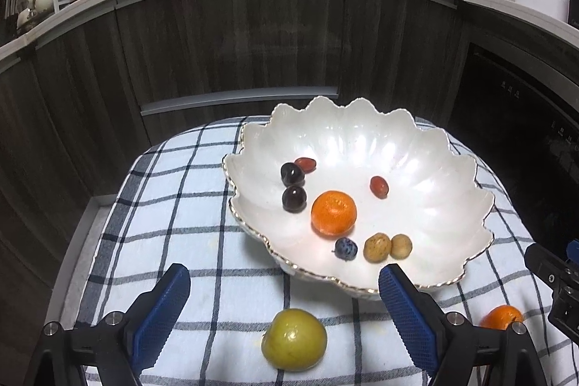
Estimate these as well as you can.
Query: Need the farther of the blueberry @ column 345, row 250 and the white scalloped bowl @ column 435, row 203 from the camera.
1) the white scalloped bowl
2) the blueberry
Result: 1
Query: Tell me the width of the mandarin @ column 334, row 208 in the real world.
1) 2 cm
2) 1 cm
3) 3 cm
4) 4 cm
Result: 4
